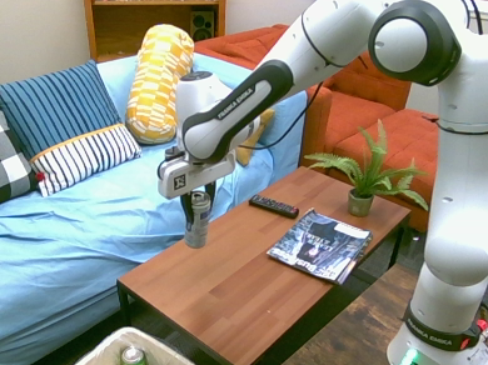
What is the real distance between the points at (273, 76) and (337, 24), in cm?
12.3
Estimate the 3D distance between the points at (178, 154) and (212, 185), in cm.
13.7
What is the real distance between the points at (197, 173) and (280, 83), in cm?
35.4
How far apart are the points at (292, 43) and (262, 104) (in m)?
0.11
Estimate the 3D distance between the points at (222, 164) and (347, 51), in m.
0.44
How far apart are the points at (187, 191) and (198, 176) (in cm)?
4.3
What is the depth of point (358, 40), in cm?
75.6
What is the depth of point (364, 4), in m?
0.72
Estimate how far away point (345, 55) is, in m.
0.78
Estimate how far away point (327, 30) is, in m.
0.76
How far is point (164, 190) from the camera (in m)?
1.08
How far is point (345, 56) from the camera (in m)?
0.78
